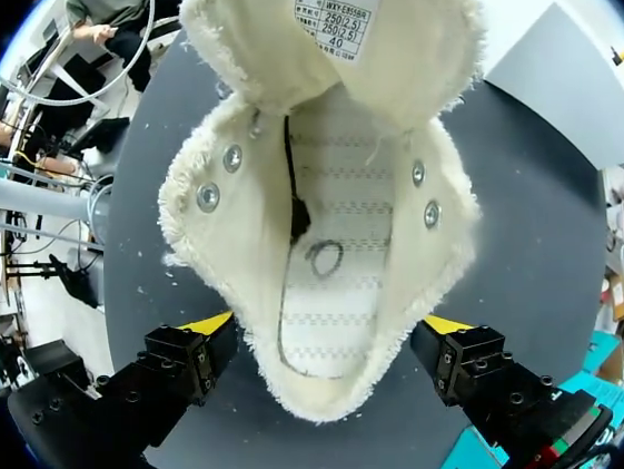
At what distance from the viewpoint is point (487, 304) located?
0.487 ft

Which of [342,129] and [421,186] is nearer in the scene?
[421,186]

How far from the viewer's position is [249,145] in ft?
0.29

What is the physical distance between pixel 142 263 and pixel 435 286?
0.689 feet

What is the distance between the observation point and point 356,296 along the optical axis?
0.14 meters

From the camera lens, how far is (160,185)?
166mm

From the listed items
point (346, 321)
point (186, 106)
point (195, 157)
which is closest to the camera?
point (195, 157)

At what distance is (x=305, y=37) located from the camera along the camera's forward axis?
64mm

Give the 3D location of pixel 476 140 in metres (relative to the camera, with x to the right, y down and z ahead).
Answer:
(0.142, -0.082, 0.156)

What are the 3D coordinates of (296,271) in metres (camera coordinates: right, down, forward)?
(-0.010, 0.023, 0.147)

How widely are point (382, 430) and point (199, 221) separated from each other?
8.47 inches

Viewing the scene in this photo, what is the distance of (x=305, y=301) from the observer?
0.475 ft

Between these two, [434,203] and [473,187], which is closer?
[434,203]

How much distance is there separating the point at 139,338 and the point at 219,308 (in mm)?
105

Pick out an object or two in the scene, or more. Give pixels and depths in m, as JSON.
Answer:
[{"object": "shoe", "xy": [326, 193], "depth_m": 0.156}]

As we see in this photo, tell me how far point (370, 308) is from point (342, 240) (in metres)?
0.05

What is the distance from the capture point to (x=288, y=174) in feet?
0.49

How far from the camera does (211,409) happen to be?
0.15m
